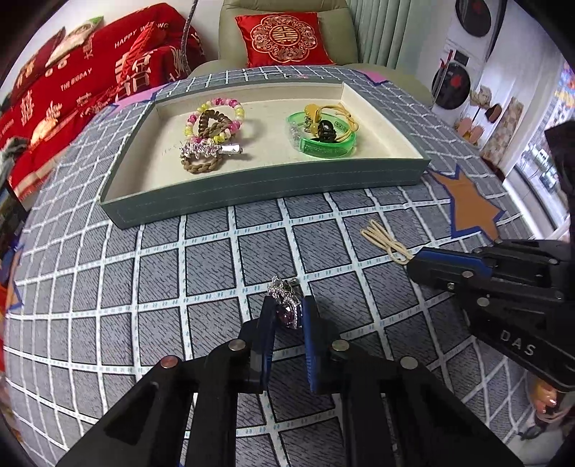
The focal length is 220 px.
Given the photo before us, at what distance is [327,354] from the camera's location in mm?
76

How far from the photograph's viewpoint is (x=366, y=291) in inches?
5.38

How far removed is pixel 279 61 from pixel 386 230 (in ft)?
3.224

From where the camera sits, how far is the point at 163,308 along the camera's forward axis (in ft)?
0.403

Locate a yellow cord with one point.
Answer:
(345,115)

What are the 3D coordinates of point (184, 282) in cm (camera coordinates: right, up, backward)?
(-6.9, -2.4, -13.3)

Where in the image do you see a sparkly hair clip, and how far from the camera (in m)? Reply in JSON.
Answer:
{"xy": [286, 305], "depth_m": 0.126}

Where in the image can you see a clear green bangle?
(329, 149)

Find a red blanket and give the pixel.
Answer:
(83, 90)

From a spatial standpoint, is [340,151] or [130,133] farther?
[130,133]

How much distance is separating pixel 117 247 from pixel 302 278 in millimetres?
150

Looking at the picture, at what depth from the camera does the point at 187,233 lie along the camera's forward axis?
0.495ft

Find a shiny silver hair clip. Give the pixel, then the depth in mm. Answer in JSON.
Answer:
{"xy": [208, 149], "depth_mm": 178}

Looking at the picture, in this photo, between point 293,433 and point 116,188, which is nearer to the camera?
point 293,433

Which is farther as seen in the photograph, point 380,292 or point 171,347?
point 380,292

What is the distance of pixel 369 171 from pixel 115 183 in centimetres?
21.8

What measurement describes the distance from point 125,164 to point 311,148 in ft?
0.595

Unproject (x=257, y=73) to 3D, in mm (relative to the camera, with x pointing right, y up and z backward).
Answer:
(-69, 372, -368)

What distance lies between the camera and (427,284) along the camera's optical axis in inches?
5.06

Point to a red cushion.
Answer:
(284,38)

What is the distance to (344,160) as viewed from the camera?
0.150 meters

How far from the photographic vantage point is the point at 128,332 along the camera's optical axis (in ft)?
0.361

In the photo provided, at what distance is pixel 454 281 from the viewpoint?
0.103m
